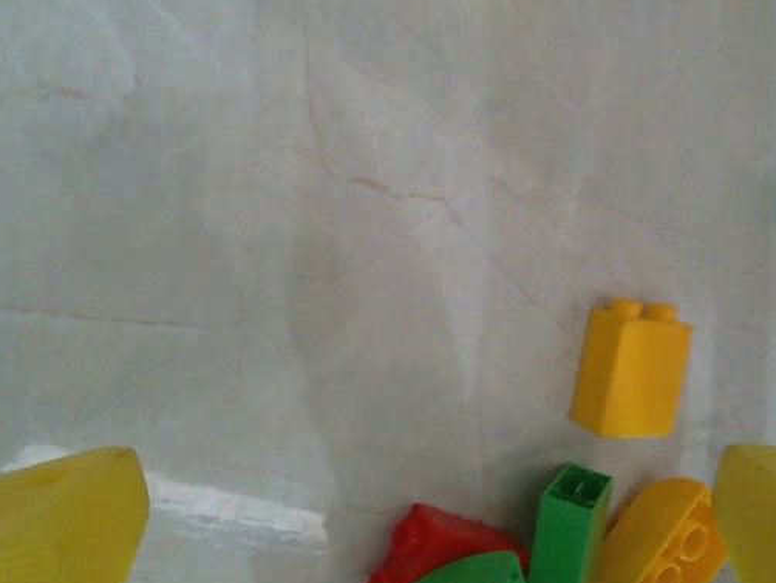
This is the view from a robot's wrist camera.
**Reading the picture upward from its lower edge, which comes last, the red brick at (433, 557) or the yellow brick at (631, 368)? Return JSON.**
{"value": "the yellow brick"}

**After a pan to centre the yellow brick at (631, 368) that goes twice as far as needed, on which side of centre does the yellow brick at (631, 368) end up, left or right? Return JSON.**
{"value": "left"}

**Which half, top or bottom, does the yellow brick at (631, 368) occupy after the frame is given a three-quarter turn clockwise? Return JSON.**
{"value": "top"}

